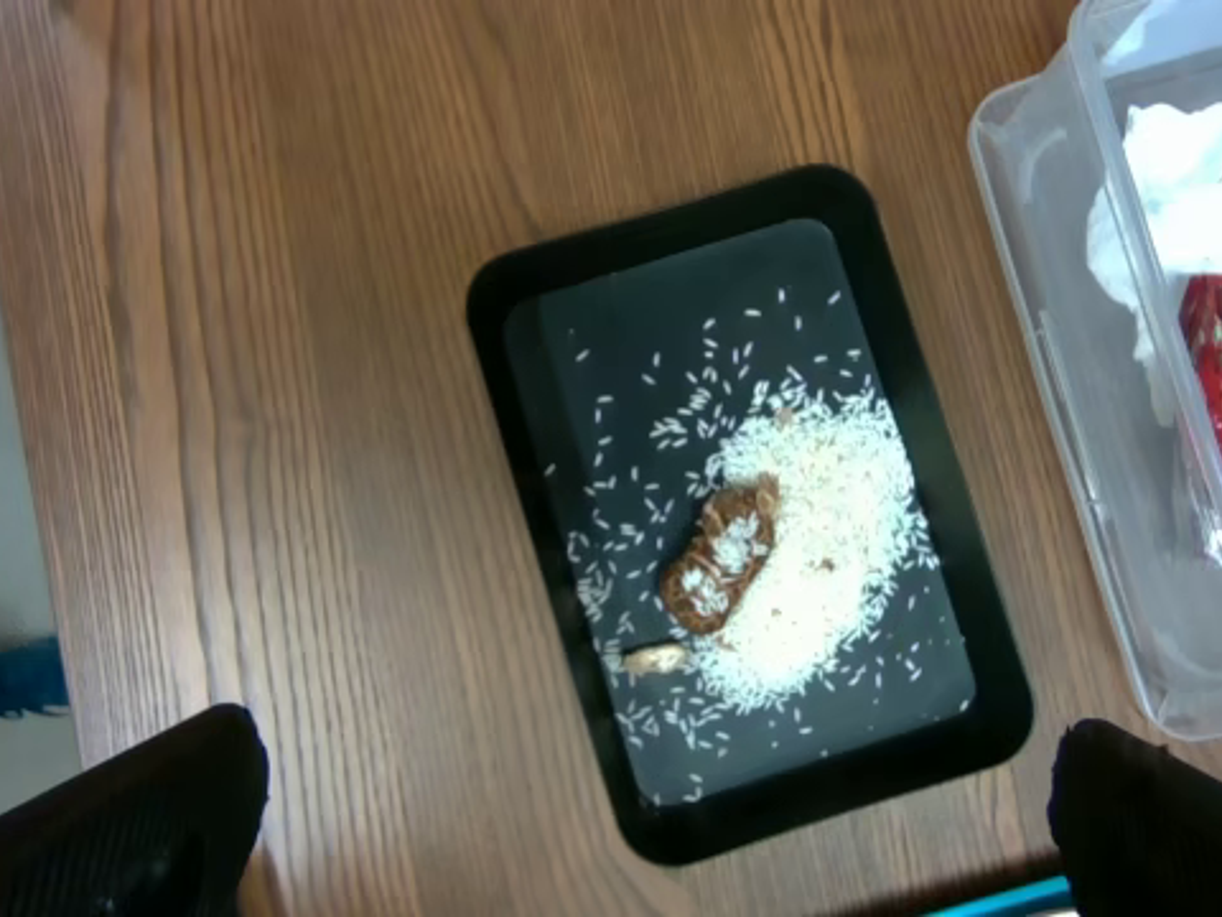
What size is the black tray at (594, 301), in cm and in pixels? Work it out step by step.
Actual size ≈ 28.7 cm
Edge pixels: (657, 214), (839, 811)
Size in pixels = √((839 − 657)² + (811 − 214)²) = 624 px
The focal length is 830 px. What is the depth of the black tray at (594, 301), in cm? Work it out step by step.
Distance = focal length × actual size ÷ size in pixels = 830 × 28.7 ÷ 624 = 38.2 cm
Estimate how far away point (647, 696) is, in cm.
38.7
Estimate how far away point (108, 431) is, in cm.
39.1
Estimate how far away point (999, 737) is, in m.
0.370
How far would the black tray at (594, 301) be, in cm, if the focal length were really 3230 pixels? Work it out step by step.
Distance = focal length × actual size ÷ size in pixels = 3230 × 28.7 ÷ 624 = 148.6 cm
